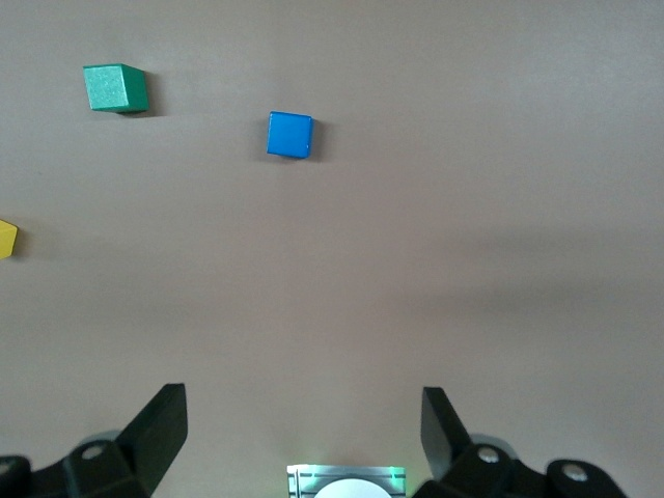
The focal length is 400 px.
- Looking through the wrist camera, do I go up or down to face the blue cube located at (288, 134) head-on?
a) up
b) down
- a) up
- Measured only along the gripper's pointing direction, how far away from the fingertips is the blue cube located at (288, 134)?
a) 704 millimetres
b) 344 millimetres
- b) 344 millimetres
- Is the blue cube located at (288, 134) left or right of the gripper, and by how much?
a) left: 41 millimetres
b) right: 41 millimetres
- a) left: 41 millimetres
